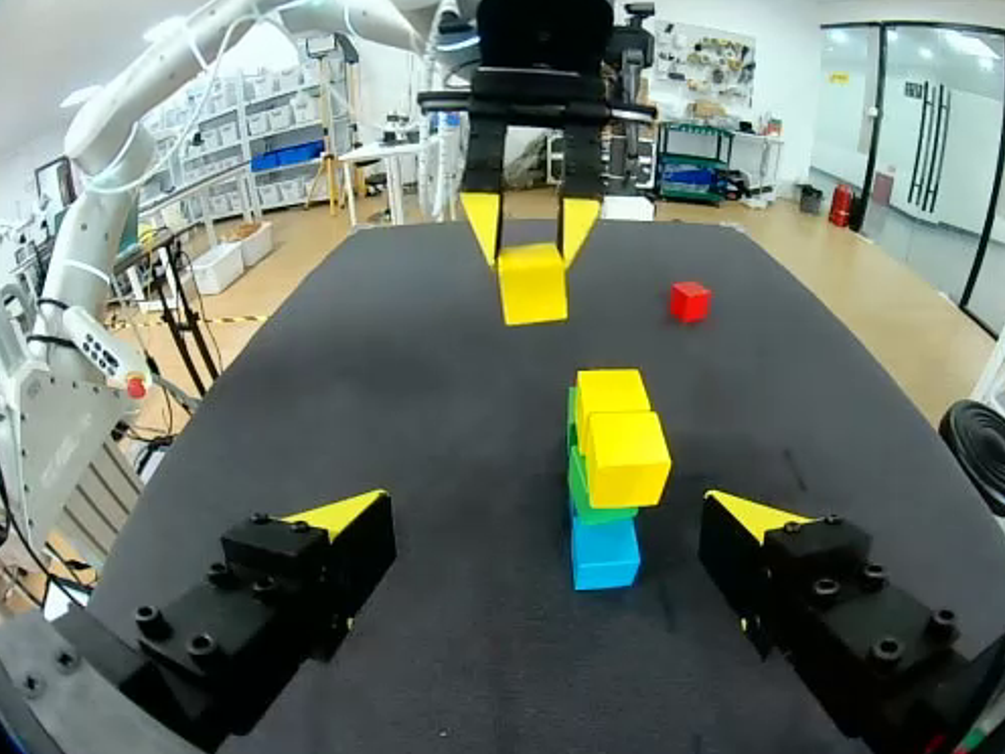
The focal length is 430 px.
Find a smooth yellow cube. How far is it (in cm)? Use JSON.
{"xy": [604, 392], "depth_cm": 19.6}
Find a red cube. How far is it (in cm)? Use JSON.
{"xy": [691, 300], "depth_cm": 41.6}
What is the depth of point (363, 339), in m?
0.386
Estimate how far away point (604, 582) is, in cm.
19.2
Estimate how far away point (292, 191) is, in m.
3.672
